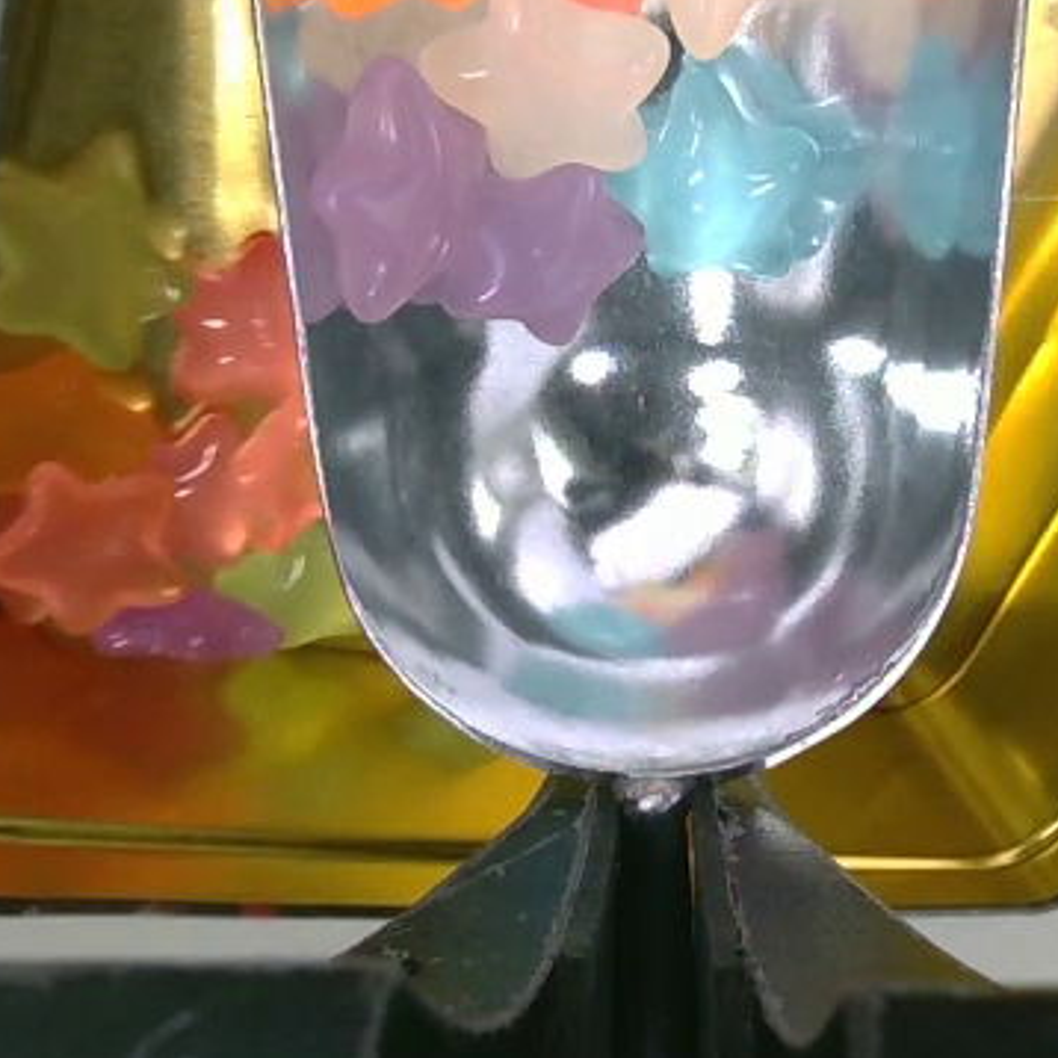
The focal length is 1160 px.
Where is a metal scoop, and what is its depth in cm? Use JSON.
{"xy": [657, 548], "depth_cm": 11.5}
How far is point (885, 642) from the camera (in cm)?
11.7
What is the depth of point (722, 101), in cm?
10.6
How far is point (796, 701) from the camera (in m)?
0.117
